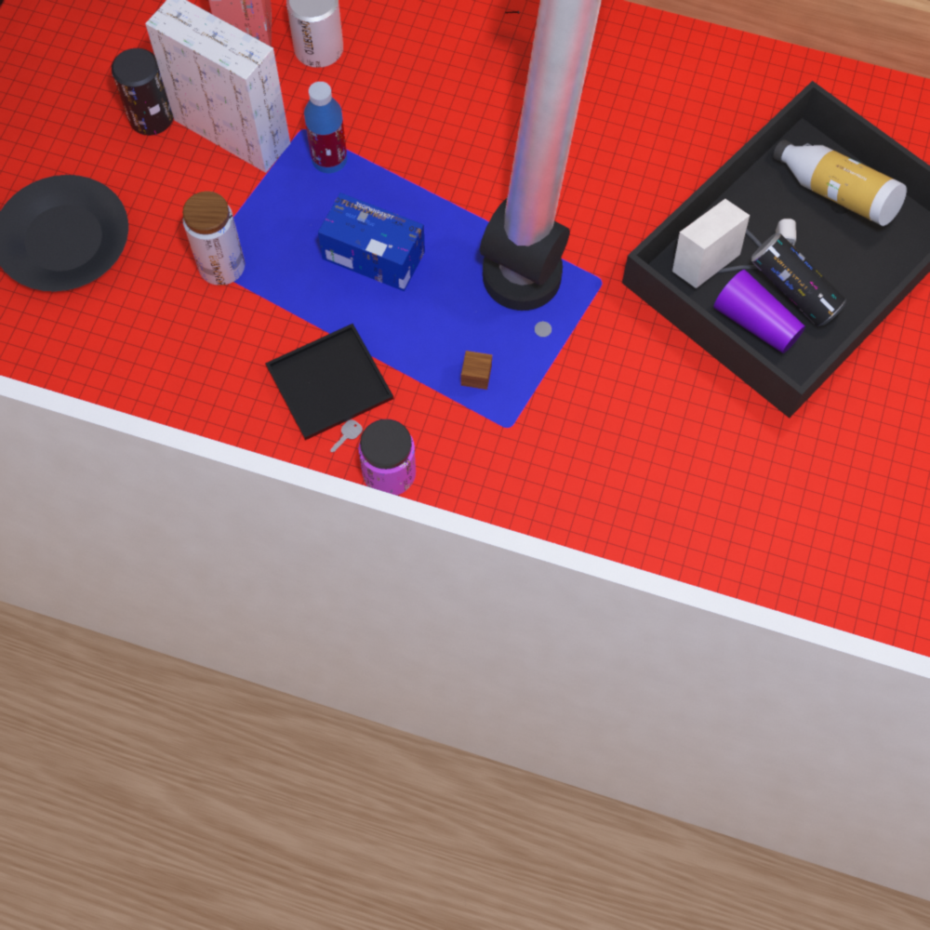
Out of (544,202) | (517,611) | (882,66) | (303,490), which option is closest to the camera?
(303,490)

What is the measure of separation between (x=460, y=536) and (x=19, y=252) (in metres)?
0.919

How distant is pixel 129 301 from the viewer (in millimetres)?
1983

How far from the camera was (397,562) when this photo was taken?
62.12 inches

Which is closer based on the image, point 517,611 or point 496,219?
point 517,611

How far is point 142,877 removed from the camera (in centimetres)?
233.1

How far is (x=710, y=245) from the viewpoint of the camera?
191.1cm

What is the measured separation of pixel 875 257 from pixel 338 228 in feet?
2.470

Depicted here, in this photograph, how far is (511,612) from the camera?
161.3cm

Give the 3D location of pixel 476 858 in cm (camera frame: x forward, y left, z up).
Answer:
(234.5, -1.9, -64.6)

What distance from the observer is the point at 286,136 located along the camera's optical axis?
6.756ft

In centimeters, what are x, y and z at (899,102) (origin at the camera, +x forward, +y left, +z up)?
(211.8, -64.4, 53.6)

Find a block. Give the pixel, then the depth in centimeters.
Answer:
(476,369), 190.3 centimeters

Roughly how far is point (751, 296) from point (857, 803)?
0.691 meters

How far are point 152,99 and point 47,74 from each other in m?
0.223

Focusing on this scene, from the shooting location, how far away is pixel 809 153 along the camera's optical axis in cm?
199.4

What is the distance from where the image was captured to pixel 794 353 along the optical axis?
76.90 inches

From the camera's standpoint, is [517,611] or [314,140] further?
[314,140]

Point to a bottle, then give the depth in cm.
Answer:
[843, 180], 196.1 cm
